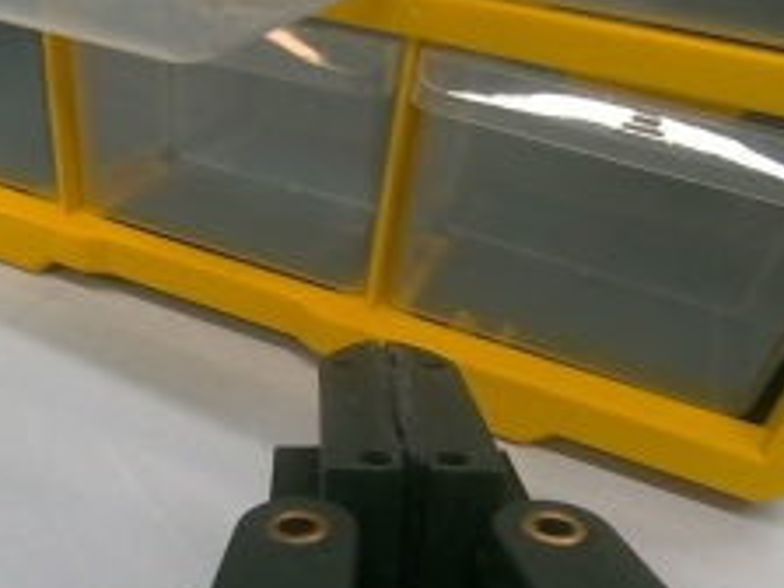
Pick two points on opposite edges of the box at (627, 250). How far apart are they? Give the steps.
Real size ≈ 7.5 cm
Opposite edges: (594, 368), (668, 109)
Apparent size = √((668 - 594)² + (368 - 109)²) = 269 px
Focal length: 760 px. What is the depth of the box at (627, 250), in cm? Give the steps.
Distance from the camera = focal length · real size / apparent size = 760 · 7.5 / 269 = 21.2 cm
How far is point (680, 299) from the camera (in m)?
0.20
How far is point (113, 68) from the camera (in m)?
0.24
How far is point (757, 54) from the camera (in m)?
0.17
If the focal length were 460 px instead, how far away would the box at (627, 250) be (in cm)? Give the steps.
Distance from the camera = focal length · real size / apparent size = 460 · 7.5 / 269 = 12.8 cm
